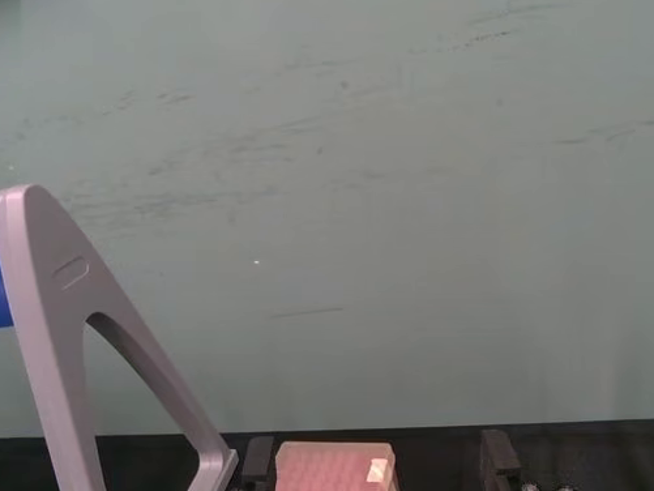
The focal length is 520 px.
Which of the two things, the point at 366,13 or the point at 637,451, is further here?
the point at 366,13

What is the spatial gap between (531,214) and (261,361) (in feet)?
1.468

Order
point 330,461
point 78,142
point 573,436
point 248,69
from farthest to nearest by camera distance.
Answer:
point 78,142
point 248,69
point 573,436
point 330,461

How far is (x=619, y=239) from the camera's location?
59.2 centimetres

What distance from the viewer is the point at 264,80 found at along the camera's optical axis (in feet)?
2.045

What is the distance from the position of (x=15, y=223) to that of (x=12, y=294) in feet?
0.122

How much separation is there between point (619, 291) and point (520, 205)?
0.168 metres

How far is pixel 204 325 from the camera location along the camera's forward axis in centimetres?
79.0

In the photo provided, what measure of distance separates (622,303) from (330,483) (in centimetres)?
47.9

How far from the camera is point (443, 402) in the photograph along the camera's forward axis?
0.743 m

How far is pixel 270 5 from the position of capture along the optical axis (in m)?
0.589

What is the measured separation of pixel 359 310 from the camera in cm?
71.4

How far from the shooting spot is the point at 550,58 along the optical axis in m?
0.540

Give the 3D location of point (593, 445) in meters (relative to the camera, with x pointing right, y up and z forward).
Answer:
(0.195, -0.147, 0.359)

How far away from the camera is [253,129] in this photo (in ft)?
2.134

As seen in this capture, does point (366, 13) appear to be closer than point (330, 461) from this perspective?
No

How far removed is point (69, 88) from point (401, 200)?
454 millimetres

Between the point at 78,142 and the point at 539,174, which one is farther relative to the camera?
the point at 78,142

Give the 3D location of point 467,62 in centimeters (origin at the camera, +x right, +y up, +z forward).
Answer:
(15.4, 19.9, 56.1)

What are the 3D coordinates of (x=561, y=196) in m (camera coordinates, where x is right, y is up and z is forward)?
(0.274, 0.057, 0.590)

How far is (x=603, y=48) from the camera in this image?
1.721 ft

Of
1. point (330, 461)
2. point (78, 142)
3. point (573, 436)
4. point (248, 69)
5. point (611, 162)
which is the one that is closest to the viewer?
point (330, 461)

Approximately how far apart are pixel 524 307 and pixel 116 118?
58.6 cm
